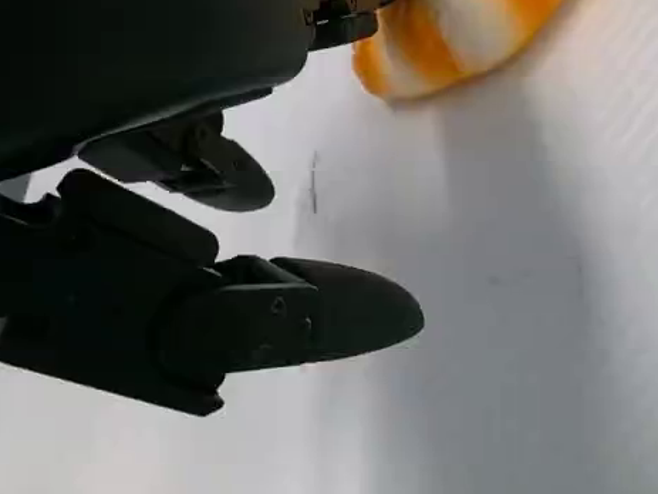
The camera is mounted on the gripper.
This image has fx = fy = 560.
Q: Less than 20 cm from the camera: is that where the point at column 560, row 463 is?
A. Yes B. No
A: A
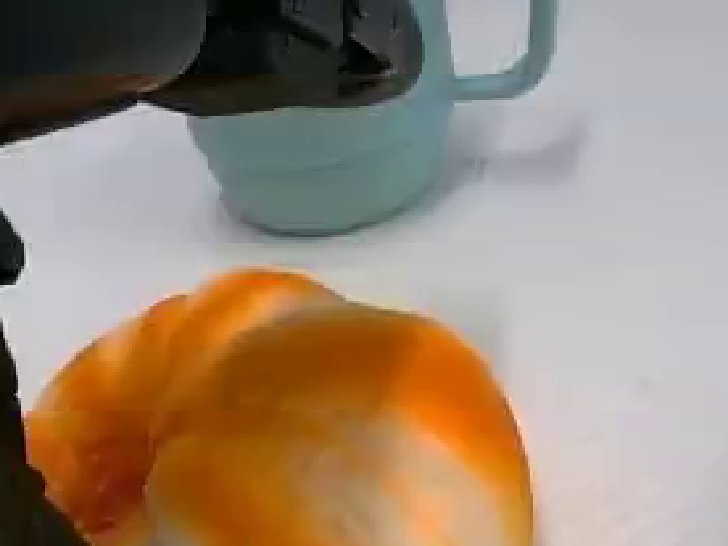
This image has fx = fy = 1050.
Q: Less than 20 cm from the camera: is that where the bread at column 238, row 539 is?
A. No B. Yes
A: B
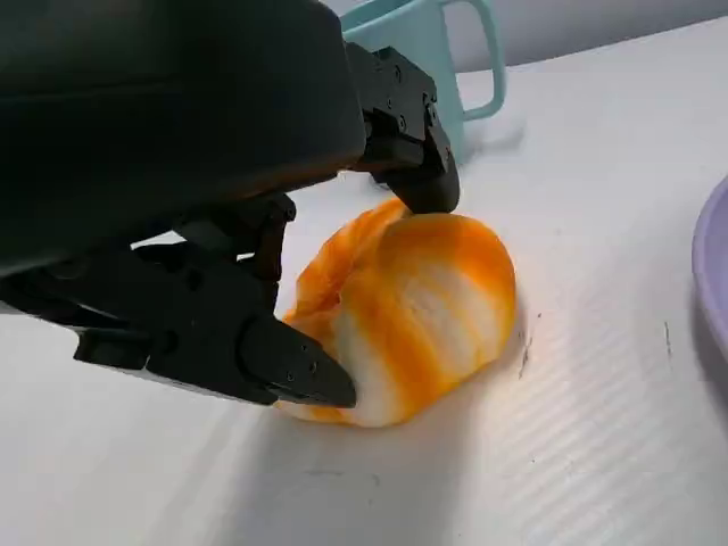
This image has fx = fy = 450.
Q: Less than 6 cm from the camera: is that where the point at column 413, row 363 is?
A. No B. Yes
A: A
